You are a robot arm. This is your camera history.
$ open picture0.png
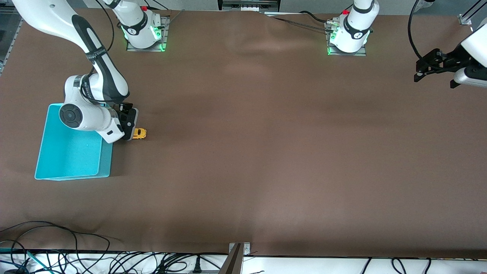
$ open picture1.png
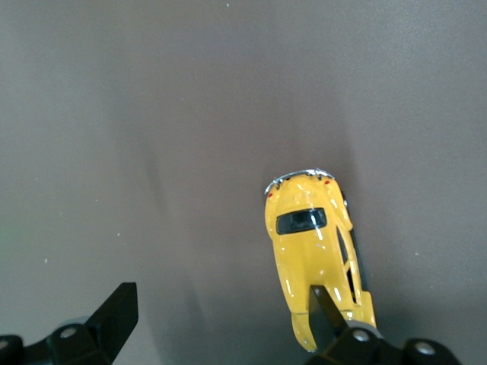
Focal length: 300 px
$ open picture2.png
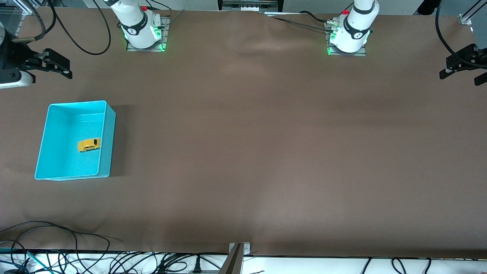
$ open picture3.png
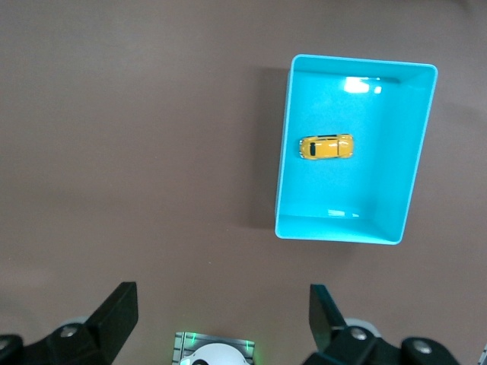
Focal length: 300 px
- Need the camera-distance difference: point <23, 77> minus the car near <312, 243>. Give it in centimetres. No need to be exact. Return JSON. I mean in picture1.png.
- {"answer_cm": 9}
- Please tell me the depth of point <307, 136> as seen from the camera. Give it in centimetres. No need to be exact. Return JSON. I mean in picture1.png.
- {"answer_cm": 17}
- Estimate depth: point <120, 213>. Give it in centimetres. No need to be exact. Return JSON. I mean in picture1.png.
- {"answer_cm": 23}
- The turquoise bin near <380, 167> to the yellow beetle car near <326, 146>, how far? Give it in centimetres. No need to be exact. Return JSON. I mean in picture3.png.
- {"answer_cm": 13}
